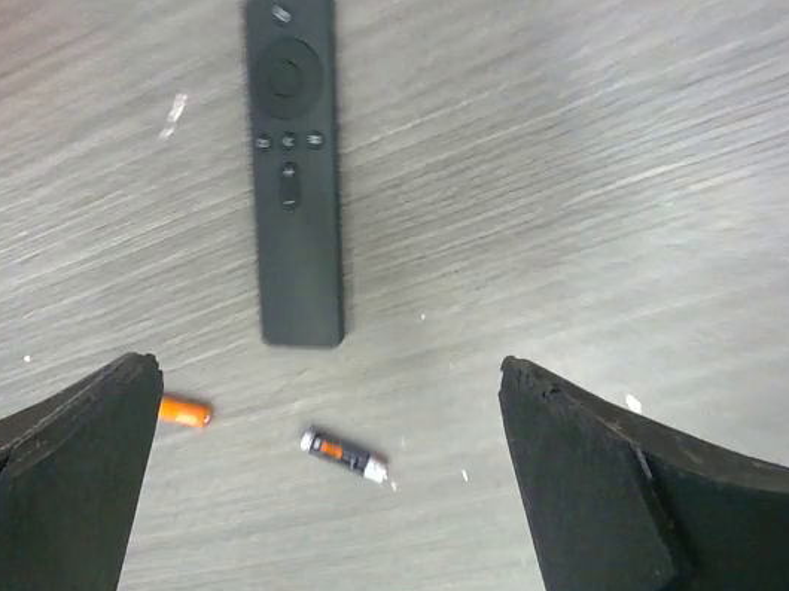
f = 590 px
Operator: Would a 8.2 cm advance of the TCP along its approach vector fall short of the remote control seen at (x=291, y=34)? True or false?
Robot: True.
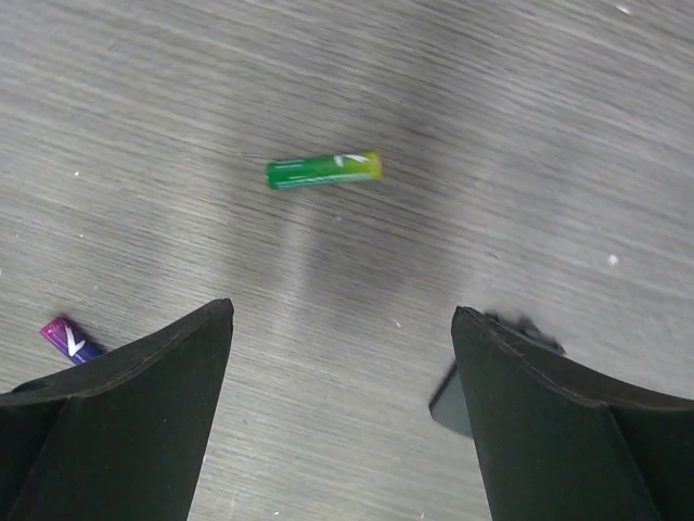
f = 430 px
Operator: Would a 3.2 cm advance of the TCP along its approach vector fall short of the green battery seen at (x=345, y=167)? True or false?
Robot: True.
